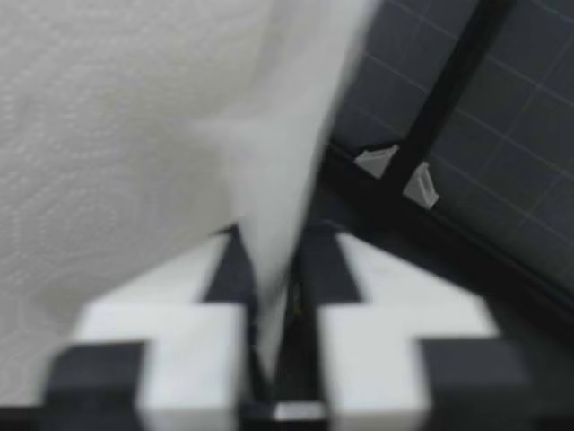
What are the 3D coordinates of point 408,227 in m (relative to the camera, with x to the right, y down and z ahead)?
(0.112, 0.003, 0.516)

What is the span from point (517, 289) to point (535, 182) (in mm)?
93

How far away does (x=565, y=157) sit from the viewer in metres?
0.457

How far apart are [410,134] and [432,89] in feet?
0.155

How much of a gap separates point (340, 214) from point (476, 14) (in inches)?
7.63

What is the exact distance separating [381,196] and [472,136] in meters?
0.095

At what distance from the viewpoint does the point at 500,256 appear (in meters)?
0.513

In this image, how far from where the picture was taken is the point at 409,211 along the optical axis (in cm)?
52.4

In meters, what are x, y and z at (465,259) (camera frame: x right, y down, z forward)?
(0.160, 0.032, 0.504)

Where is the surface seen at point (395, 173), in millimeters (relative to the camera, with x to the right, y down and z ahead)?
(104, -47, 538)

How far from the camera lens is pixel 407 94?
512mm

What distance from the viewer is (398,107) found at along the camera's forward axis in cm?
52.3

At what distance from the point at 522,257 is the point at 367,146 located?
0.177m

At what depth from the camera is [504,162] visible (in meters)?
0.491

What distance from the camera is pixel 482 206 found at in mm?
519

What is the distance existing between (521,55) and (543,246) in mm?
166

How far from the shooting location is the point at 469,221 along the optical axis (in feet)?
1.753

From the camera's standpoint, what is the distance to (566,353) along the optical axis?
460 mm
